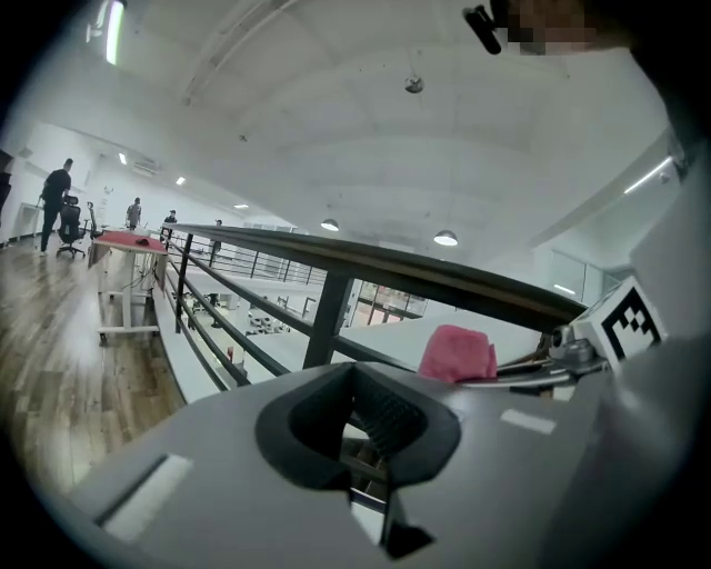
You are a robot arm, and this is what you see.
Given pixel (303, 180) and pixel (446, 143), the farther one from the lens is pixel (303, 180).
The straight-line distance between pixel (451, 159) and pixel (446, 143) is 0.35 m.
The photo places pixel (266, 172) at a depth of 3.36 m.
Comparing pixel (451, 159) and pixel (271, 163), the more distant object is pixel (271, 163).
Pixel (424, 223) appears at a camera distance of 4.51 m.
